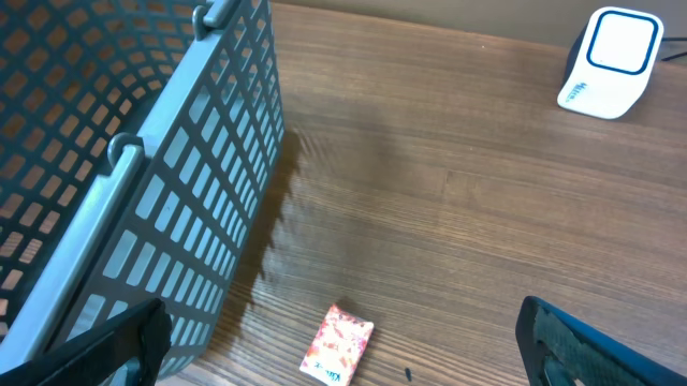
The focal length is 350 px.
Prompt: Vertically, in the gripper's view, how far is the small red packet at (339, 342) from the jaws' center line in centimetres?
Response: down 21.8cm

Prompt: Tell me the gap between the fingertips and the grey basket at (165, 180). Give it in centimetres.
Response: 16.7cm

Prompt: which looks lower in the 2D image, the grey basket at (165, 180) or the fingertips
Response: the fingertips

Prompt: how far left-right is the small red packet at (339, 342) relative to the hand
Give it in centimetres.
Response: left 0.4cm

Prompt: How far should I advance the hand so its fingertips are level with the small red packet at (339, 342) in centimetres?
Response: 17.8cm

